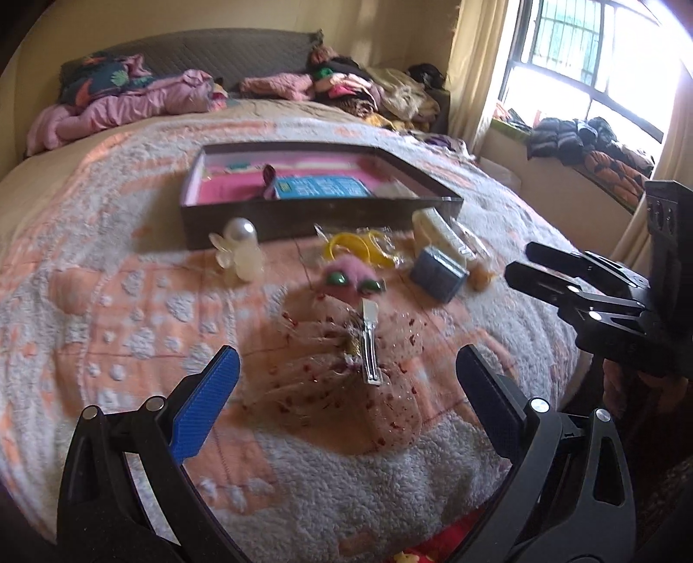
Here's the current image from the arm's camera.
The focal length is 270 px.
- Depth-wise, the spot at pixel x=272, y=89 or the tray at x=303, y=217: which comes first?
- The tray at x=303, y=217.
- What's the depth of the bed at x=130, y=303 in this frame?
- 135 mm.
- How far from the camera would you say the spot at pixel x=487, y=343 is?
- 183 mm.
